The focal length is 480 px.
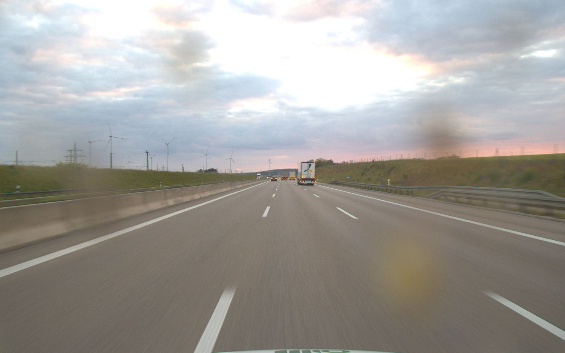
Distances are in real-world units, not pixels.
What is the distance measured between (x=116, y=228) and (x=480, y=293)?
10.6 m

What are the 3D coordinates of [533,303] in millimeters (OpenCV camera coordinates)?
(3013, 1517, 5813)

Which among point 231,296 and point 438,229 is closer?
point 231,296

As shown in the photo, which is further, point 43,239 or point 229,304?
point 43,239

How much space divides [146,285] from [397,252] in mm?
5194

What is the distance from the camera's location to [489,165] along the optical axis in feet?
129

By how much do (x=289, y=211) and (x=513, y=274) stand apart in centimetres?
1345

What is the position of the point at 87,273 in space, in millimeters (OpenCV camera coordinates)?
(-3125, 1490, 7451)

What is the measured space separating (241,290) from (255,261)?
6.93 ft

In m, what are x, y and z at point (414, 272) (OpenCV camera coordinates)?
(2.04, 1.50, 7.58)

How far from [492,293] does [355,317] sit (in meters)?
2.28

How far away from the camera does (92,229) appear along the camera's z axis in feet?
43.8

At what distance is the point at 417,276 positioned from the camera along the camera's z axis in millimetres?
7368

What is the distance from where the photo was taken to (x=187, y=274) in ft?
24.1

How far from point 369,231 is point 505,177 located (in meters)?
21.1

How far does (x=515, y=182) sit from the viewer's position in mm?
29078

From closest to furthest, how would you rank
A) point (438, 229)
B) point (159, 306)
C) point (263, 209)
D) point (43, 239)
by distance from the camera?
1. point (159, 306)
2. point (43, 239)
3. point (438, 229)
4. point (263, 209)

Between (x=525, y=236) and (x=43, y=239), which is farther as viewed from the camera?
(x=525, y=236)

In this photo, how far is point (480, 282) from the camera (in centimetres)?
692

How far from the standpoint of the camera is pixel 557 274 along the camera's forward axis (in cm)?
755

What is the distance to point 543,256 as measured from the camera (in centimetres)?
919

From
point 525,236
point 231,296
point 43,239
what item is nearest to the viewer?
point 231,296

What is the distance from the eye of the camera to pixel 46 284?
6.71 meters
